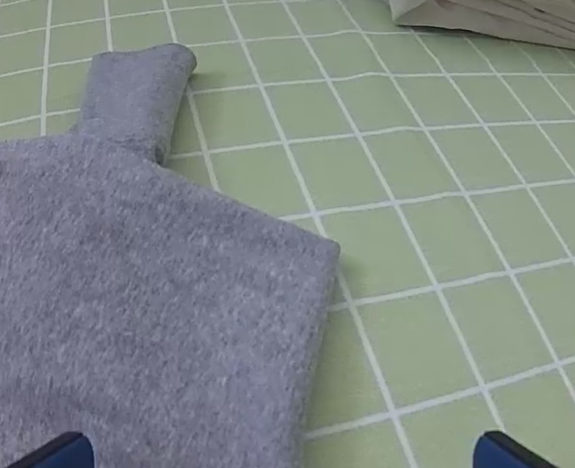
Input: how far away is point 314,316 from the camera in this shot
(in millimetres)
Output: 197 mm.
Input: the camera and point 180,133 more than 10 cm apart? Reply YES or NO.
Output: YES.
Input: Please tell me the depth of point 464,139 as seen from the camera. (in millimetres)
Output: 295 mm.
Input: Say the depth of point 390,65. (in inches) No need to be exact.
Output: 13 in.
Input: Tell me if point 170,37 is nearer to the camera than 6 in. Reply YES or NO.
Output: NO.
